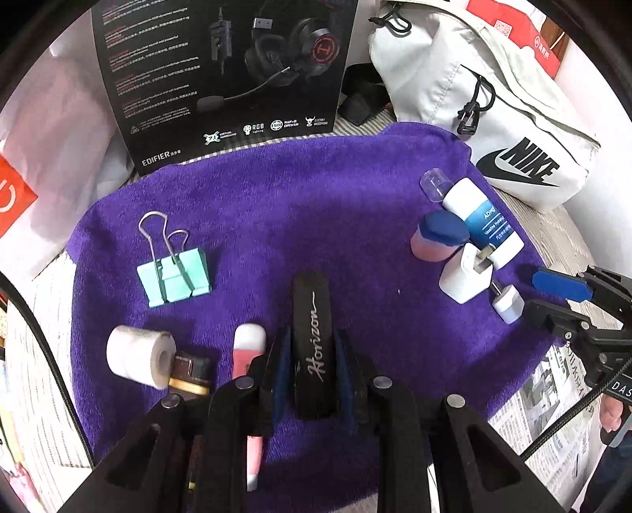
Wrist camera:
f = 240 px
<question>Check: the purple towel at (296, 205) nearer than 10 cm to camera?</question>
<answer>No.</answer>
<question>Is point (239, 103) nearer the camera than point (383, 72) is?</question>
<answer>Yes.</answer>
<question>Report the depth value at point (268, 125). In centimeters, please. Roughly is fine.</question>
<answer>21</answer>
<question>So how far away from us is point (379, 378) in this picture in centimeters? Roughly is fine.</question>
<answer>8</answer>
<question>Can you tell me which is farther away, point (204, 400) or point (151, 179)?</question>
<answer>point (151, 179)</answer>
